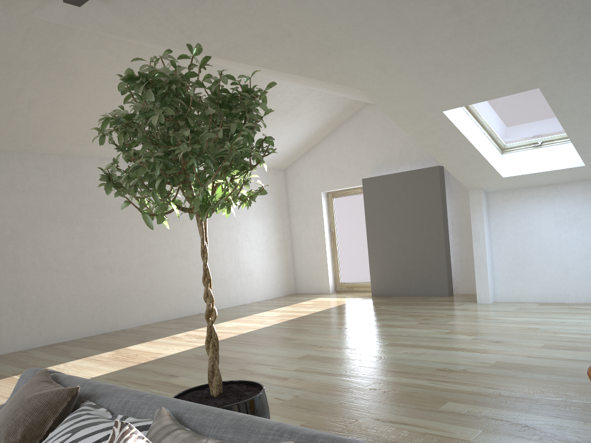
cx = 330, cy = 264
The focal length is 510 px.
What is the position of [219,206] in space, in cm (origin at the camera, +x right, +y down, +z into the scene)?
(-44, -23, 203)

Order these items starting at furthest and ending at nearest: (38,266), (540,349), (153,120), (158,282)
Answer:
(158,282), (38,266), (540,349), (153,120)

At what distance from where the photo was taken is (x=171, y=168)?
78.0 inches

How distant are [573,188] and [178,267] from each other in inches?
256

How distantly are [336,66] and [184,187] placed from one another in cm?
360

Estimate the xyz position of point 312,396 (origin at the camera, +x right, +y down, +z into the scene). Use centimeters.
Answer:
(-14, 101, 391)

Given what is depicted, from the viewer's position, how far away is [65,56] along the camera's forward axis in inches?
231

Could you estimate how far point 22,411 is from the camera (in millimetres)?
1945

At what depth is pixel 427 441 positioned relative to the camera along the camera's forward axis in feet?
9.50

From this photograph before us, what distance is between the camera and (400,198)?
363 inches

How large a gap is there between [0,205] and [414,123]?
5652mm

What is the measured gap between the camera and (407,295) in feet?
30.6

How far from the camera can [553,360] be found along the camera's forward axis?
4.32 metres

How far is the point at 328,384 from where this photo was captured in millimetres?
4190

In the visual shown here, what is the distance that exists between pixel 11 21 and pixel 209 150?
466 cm

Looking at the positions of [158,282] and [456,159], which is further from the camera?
[158,282]

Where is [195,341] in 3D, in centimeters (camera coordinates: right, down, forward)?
(-175, 101, 664)

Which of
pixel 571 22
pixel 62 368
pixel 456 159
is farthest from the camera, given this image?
pixel 456 159

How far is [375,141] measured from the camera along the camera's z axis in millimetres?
9802

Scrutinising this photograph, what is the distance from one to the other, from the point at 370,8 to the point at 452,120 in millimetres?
1965

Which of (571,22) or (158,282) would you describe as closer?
(571,22)

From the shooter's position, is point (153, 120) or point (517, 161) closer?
point (153, 120)

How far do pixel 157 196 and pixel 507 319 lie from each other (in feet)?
17.1
